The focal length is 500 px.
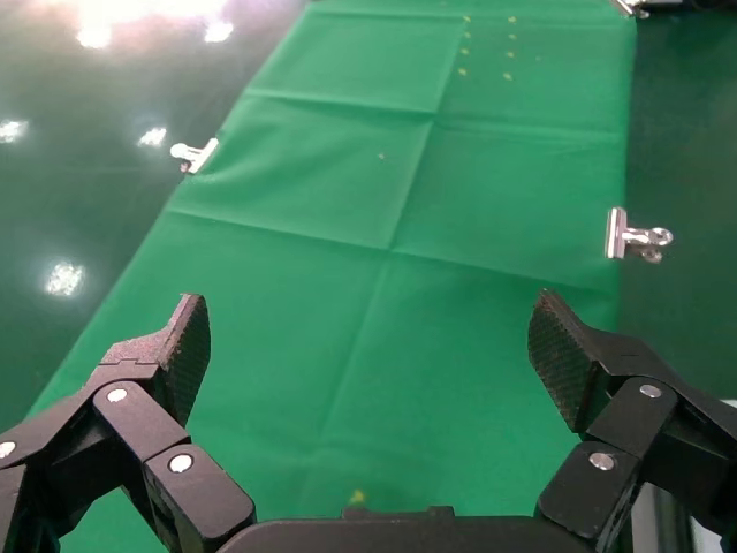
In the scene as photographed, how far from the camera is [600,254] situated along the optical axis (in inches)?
22.74

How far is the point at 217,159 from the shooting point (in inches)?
27.03

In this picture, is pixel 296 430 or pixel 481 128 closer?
pixel 296 430

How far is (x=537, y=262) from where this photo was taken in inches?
22.48

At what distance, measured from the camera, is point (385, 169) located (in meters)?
0.661

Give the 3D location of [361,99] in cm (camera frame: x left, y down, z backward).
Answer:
(1.2, -26.1, -74.1)

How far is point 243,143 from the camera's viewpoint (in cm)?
70.3

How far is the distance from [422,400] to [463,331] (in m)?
0.088

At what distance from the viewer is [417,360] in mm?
510

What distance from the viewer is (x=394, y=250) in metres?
0.589

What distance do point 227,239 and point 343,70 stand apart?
353 mm

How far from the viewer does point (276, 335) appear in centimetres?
52.8

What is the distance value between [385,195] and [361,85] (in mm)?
225

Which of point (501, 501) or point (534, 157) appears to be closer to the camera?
point (501, 501)

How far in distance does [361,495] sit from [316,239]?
29.6 centimetres

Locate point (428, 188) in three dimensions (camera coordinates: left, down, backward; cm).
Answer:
(-7.5, -11.1, -63.9)

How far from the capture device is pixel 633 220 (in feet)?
1.956

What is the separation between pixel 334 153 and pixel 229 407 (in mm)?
368

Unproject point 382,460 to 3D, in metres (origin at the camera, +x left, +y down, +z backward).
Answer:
(-0.012, 0.166, -0.452)

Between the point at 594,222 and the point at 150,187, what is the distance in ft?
1.880
